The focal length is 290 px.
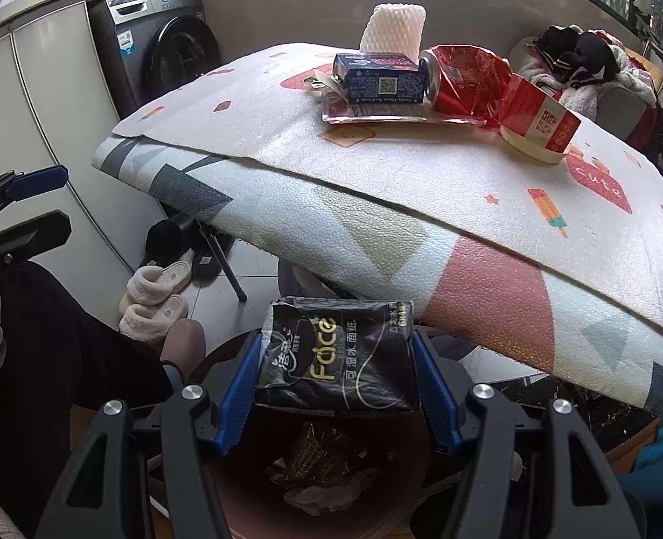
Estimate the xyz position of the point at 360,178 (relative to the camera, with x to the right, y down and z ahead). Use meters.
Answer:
(0.021, -0.066, 0.200)

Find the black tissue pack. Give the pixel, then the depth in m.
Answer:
[338, 355], 0.109 m

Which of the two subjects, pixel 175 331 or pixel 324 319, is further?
pixel 175 331

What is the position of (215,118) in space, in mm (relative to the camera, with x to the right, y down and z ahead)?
(-143, -185, 297)

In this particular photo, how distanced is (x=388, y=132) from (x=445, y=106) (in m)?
0.067

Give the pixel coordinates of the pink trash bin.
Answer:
(262, 534)

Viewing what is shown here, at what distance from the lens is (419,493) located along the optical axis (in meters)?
0.196

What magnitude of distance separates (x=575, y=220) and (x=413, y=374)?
7.67 inches

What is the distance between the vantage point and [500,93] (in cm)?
21.2

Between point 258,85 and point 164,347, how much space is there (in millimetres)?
600

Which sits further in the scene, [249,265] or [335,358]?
[249,265]

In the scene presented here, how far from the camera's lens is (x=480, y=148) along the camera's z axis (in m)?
0.228

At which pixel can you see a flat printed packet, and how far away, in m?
[373, 110], 0.247 m

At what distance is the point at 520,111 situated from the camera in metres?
0.197

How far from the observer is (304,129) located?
0.254m

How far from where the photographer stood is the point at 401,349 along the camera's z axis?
110mm

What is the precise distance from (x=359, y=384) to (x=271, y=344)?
0.039 m

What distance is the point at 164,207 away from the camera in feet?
2.959

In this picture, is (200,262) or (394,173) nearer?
(394,173)

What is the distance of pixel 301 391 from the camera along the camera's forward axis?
101 millimetres
